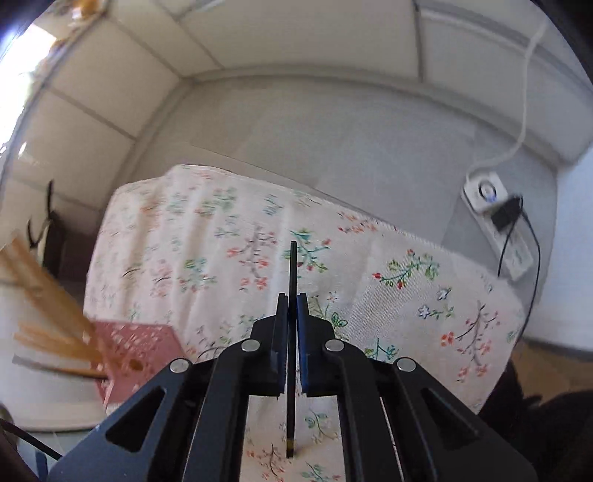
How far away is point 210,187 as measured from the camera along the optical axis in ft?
0.800

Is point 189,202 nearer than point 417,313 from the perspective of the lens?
No

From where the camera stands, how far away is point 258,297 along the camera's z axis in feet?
0.620

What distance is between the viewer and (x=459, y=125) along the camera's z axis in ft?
1.247

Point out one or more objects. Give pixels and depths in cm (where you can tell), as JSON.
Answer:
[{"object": "chopstick", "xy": [293, 334]}, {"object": "holder", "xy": [133, 349], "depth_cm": 16.2}]

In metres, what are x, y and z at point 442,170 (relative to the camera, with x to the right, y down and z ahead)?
(0.313, -0.156, 0.386)

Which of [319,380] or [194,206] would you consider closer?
[319,380]

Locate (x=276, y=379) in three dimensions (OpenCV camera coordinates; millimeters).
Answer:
(-5, 43, 64)

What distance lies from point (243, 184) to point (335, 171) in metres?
0.314

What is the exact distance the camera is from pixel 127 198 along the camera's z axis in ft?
1.107

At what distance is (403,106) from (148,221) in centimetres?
60.6

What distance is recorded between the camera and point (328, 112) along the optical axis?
534mm

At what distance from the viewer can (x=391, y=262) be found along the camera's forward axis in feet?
0.501

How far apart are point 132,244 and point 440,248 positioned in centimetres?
38.7

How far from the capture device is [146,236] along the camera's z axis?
0.284 meters

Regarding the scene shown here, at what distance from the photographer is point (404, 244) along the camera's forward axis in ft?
0.511

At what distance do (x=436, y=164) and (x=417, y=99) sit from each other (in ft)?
0.697

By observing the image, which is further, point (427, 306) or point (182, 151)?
point (182, 151)
